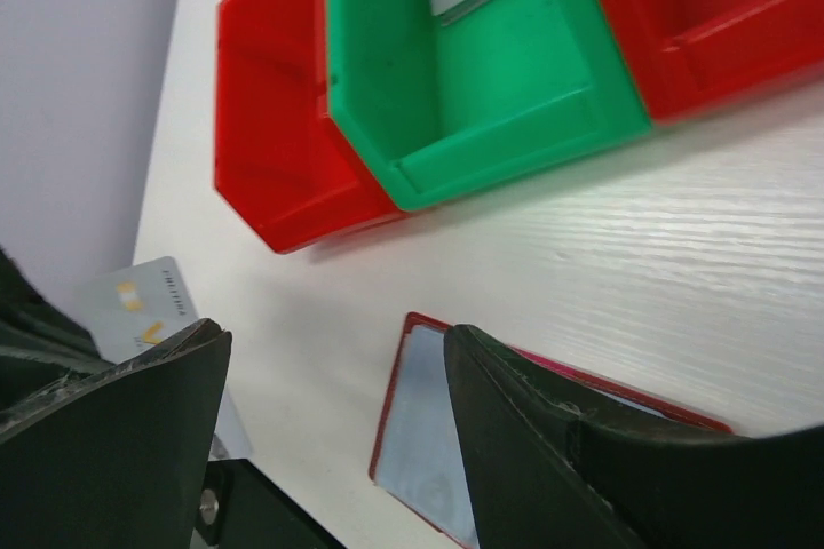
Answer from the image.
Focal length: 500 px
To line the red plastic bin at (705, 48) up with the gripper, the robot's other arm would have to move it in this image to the left.
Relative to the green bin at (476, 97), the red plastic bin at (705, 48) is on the right in the image.
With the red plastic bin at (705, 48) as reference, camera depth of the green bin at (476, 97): farther.
